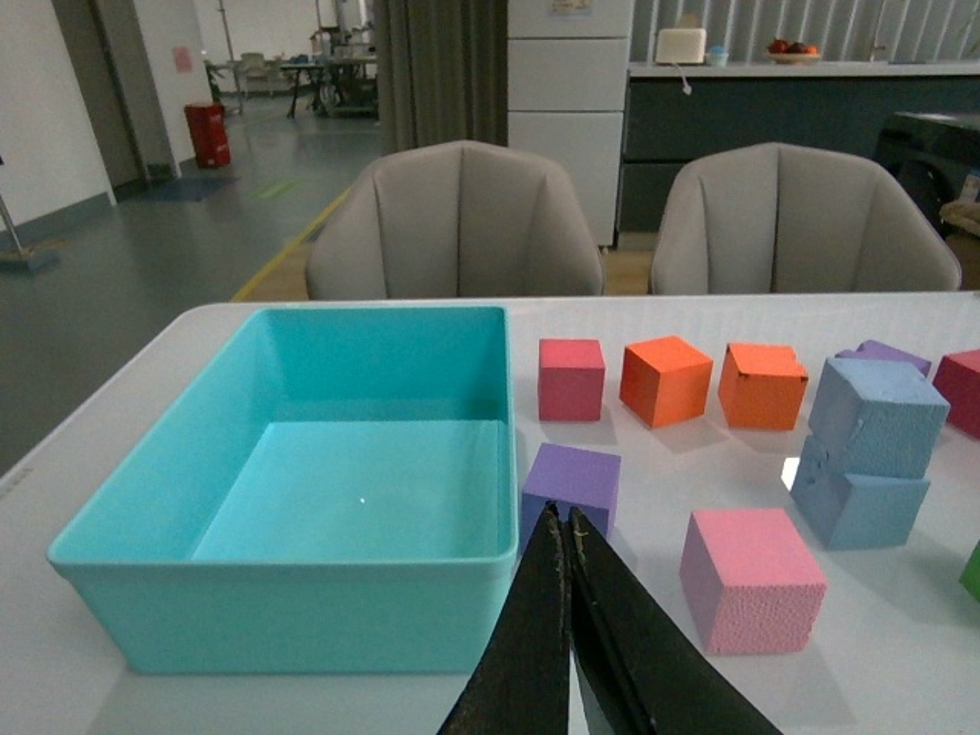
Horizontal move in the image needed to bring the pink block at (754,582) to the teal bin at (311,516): left.
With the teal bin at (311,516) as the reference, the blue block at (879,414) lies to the right in the picture.
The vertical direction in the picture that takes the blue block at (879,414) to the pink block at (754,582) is down.
